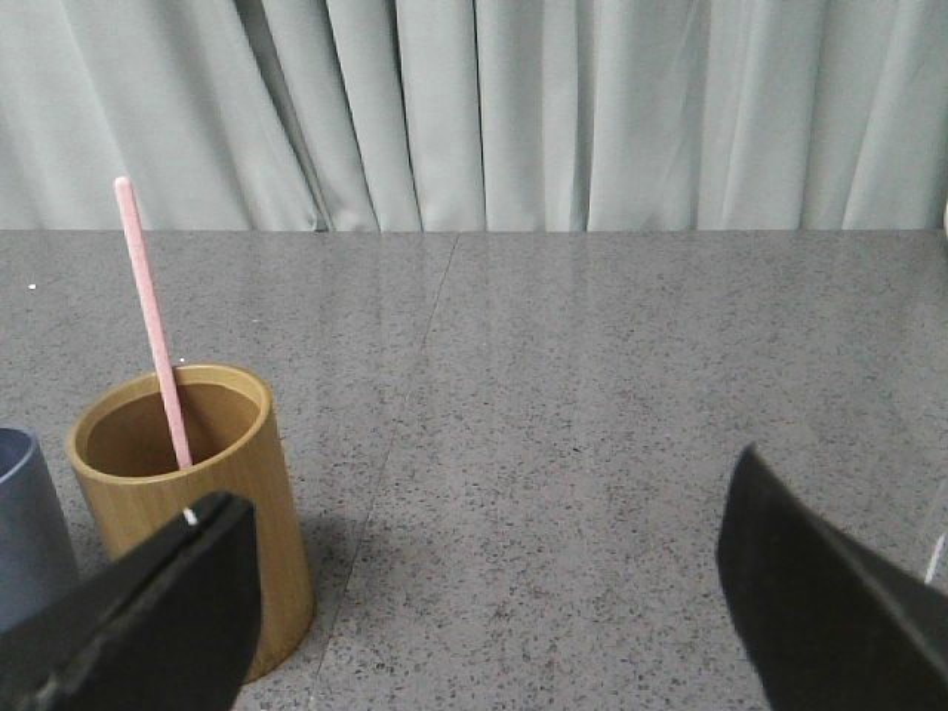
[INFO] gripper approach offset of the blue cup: 167 millimeters
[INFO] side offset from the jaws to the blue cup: Left by 193 millimeters
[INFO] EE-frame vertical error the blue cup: Down by 133 millimeters
